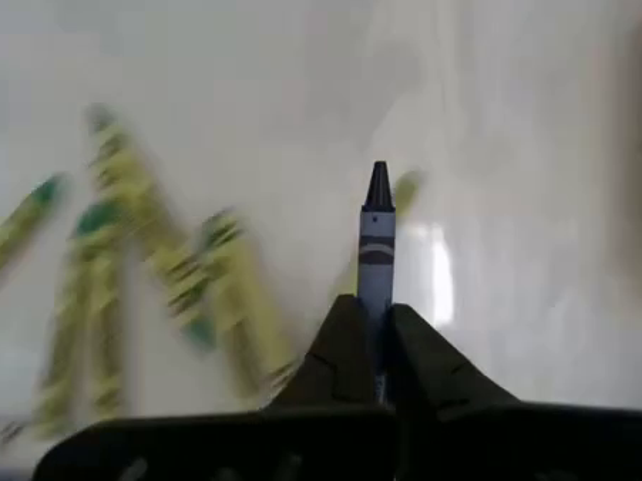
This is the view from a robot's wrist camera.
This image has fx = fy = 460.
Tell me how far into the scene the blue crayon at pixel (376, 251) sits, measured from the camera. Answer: Estimated at 9.6 centimetres.
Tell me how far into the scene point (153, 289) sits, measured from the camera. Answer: Estimated at 19.0 centimetres.
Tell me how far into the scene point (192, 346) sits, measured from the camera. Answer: Estimated at 18.7 centimetres.
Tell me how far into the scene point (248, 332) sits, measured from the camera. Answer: Estimated at 18.2 centimetres.
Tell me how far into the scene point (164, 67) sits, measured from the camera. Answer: Estimated at 20.5 centimetres.
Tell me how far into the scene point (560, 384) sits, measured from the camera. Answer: Estimated at 18.4 centimetres.
